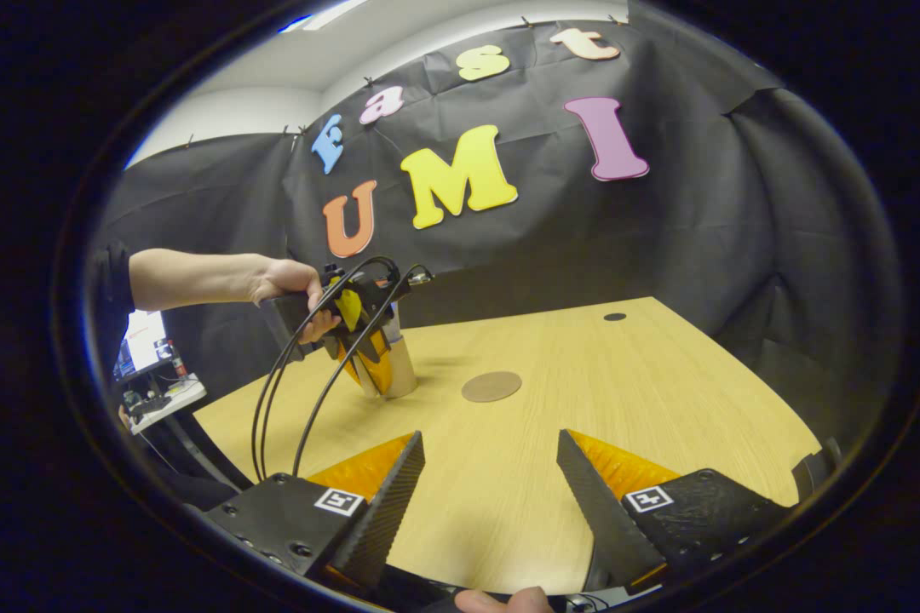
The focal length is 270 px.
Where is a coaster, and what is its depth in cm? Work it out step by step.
Pixel: (491, 386)
Edges: (462, 394), (520, 379)
Apparent size = √((520 − 462)² + (394 − 379)²) = 60 px
True size ≈ 9.5 cm
Distance from the camera = focal length × true size ÷ apparent size = 270 × 9.5 ÷ 60 = 42.8 cm
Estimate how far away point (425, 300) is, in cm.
88.9
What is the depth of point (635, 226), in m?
0.591
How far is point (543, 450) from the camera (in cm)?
24.1
